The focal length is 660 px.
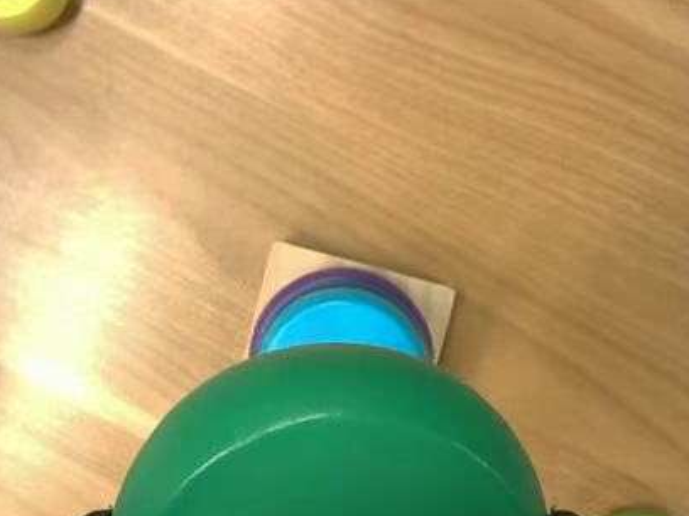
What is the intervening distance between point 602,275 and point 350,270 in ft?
0.40

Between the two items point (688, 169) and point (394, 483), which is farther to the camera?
point (688, 169)

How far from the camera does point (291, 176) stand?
306mm

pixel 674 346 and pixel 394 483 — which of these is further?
pixel 674 346

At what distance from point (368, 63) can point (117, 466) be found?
22.4cm

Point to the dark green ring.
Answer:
(328, 440)

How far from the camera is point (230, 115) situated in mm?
305

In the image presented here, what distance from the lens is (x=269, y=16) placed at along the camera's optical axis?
304 mm

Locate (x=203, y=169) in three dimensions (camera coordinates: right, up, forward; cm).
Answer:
(-6.5, 4.1, 30.5)

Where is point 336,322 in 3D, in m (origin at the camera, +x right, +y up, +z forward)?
(-0.003, -0.023, 0.228)

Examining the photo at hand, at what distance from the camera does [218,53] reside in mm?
304

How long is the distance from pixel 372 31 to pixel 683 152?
15.4 centimetres

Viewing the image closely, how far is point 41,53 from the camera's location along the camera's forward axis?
0.30m

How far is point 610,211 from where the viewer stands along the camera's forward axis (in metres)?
0.31

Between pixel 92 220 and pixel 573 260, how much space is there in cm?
22.5

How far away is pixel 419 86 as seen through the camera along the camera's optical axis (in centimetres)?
30.6

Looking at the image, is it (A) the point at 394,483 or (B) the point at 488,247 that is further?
(B) the point at 488,247

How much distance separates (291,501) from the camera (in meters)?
0.08
